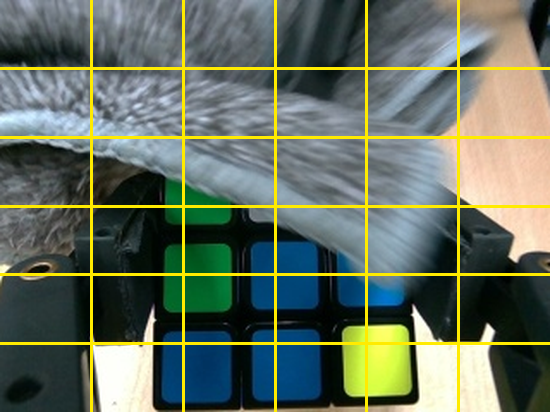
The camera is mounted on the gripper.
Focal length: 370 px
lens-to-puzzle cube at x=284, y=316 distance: 8.5 cm
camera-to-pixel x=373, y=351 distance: 8.5 cm
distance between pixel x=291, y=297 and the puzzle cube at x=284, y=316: 0.5 cm
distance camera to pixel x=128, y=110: 8.6 cm
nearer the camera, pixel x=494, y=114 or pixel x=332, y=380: Pixel x=332, y=380
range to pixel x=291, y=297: 8.6 cm
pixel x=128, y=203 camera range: 8.2 cm
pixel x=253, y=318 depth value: 8.5 cm
